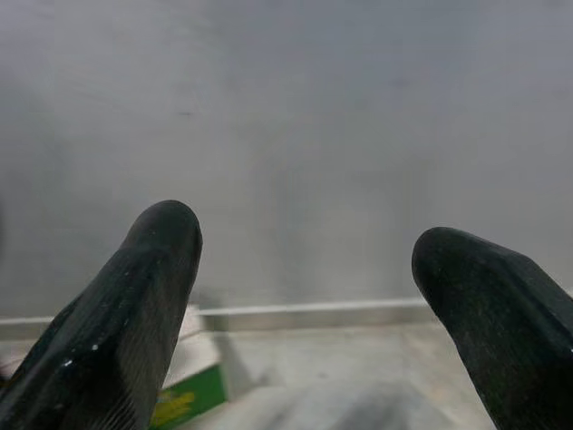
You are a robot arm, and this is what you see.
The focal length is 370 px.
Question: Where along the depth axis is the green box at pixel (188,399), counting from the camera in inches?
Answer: 32.1 inches.

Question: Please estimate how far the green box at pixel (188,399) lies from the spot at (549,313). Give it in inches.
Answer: 35.0 inches.

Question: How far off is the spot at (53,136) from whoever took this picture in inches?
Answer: 30.5 inches.

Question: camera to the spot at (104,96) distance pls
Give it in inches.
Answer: 29.5 inches.

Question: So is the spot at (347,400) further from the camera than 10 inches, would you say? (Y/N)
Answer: Y.

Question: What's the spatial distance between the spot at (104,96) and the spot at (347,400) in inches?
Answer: 34.0 inches.

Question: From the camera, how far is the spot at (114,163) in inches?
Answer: 31.1 inches.

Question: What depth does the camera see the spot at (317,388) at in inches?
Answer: 35.7 inches.

